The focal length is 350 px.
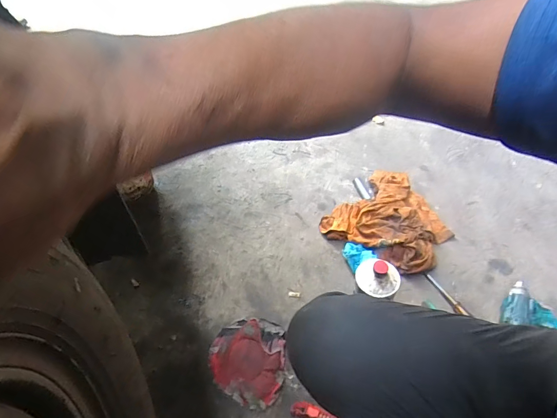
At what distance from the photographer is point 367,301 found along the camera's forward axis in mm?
418

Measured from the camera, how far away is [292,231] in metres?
1.014

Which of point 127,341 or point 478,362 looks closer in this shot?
point 478,362

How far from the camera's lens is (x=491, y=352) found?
14.53 inches

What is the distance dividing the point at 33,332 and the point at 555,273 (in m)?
1.075

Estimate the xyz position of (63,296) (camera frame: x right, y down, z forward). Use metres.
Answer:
(-0.238, 0.097, 0.404)

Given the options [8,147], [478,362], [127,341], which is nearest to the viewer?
[8,147]

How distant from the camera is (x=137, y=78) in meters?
0.147

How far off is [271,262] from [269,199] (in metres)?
0.226

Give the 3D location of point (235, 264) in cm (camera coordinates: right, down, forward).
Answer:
(-11.2, 14.7, 94.9)

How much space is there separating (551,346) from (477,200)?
2.487 feet

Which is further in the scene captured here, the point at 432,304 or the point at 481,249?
the point at 481,249

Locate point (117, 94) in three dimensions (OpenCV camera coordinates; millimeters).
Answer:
(-63, -45, 142)

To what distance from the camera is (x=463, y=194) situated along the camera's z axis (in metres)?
1.074

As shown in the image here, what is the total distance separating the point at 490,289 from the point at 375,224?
317mm

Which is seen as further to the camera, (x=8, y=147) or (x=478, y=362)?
(x=478, y=362)

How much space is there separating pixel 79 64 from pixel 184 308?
2.644 ft

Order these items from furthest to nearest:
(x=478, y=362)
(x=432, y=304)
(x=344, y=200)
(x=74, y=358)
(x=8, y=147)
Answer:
(x=344, y=200) > (x=432, y=304) > (x=74, y=358) > (x=478, y=362) > (x=8, y=147)

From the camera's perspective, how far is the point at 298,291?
2.878 feet

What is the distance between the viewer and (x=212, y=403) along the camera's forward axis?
72.4cm

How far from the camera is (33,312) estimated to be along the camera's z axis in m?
0.355

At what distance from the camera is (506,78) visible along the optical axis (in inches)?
7.99

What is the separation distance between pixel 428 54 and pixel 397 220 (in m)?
0.767
